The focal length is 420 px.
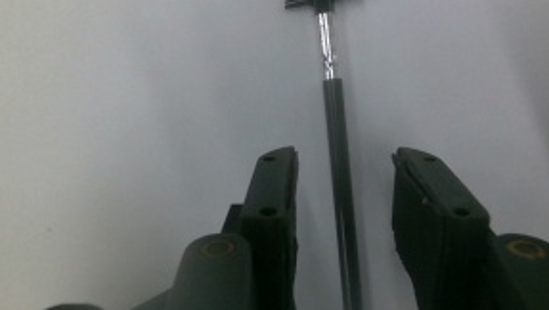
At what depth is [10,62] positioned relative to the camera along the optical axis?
154 mm

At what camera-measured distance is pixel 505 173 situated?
0.385 ft

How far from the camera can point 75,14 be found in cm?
14.7

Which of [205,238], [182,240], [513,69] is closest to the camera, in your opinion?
[205,238]

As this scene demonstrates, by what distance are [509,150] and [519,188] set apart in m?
0.012

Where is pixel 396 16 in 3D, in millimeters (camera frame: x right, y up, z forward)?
(37, 42, 123)

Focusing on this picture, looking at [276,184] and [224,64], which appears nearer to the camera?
[276,184]

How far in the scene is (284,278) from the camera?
7.4 centimetres

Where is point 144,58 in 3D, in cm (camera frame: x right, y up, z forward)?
(-4.3, 3.2, 14.2)

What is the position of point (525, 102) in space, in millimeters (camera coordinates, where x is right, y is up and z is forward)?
(73, 15, 116)

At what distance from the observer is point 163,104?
141mm

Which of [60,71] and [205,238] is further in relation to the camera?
[60,71]

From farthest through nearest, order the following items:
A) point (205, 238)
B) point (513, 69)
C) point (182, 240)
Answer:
point (182, 240) > point (513, 69) > point (205, 238)

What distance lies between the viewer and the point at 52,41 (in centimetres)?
15.0

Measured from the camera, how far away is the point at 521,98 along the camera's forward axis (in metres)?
0.116

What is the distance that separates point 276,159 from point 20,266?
0.384 feet

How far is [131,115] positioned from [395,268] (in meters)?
0.100

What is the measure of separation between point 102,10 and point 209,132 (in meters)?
0.056

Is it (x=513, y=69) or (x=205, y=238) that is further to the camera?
(x=513, y=69)

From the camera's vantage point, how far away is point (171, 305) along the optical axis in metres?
0.057

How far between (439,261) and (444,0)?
84 mm

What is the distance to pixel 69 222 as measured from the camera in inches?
5.92

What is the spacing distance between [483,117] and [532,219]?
0.033 metres
